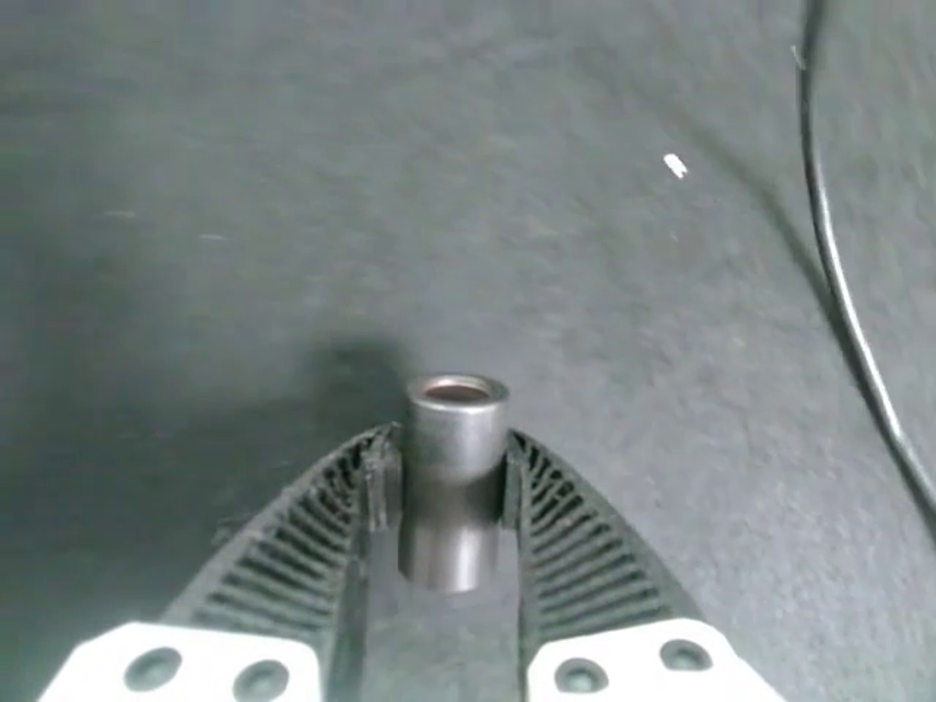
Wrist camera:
Width of the held sleeve at (455, 490) please. Report lengths in inches. Use a full sentence. To grasp the held sleeve at (455, 490), the gripper must open about 0.7 inches.
Depth to the held sleeve at (455, 490), please. Report lengths in inches. Use a full sentence. The held sleeve at (455, 490) lies at roughly 4.6 inches from the camera.
Longest side of the held sleeve at (455, 490) — how long (inches)? Use a full sentence. Lengthwise, the held sleeve at (455, 490) comes in at around 1.6 inches.
